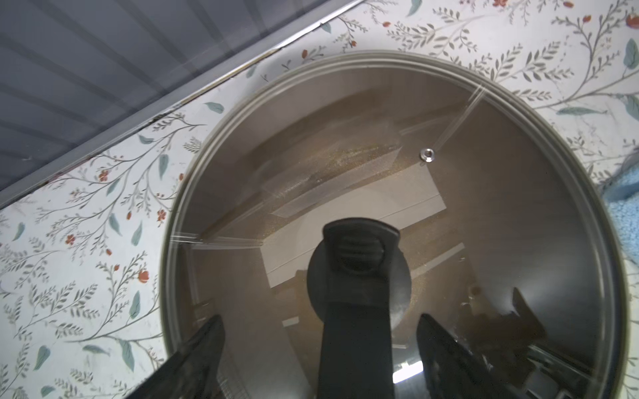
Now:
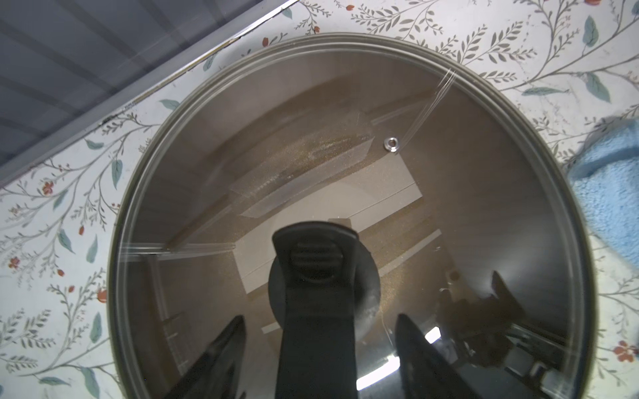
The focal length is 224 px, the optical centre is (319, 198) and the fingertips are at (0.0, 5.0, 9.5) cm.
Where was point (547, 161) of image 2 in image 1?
[581, 181]
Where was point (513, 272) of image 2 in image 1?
[536, 292]
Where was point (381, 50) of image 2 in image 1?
[416, 67]
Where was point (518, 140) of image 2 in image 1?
[552, 158]
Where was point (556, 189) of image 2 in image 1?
[591, 209]
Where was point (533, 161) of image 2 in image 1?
[567, 179]
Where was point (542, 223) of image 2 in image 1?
[574, 244]
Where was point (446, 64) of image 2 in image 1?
[479, 81]
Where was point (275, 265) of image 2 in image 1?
[318, 256]
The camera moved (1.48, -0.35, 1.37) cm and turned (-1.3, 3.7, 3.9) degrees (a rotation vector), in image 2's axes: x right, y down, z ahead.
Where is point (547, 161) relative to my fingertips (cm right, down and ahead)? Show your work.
Match in image 1: (581, 181)
Lens distortion: small
With the camera's turn undone = (581, 181) rotated by (1.3, -3.7, -3.9) degrees = (548, 161)
Parallax in x = 548 − 547 = 1 px, too small to triangulate
Estimated depth ≈ 12.2 cm
Right of the camera = (x − centre x) × depth ÷ focal length = (547 − 319) × 12.2 ÷ 224 = 12.4 cm
Down from the camera = (y − centre y) × depth ÷ focal length = (161 − 198) × 12.2 ÷ 224 = -2.0 cm
From the fingertips = (right, down, depth) − fingertips = (12.4, -2.0, 12.2) − (0.0, 5.0, 9.5) = (12.4, -7.0, 2.7) cm
Between the fingers? no
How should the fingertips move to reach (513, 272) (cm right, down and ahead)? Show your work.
Match in image 1: (536, 292)
Lens distortion: small
With the camera's turn undone = (536, 292) rotated by (1.3, -3.7, -3.9) degrees = (513, 267)
Parallax in y = 267 − 272 = -5 px, too small to triangulate
Estimated depth ≈ 14.3 cm
Right of the camera ≈ 12.5 cm
Down from the camera ≈ 4.4 cm
From the fingertips = (right, down, depth) − fingertips = (12.5, 4.4, 14.3) − (0.0, 5.0, 9.5) = (12.5, -0.6, 4.8) cm
Between the fingers? no
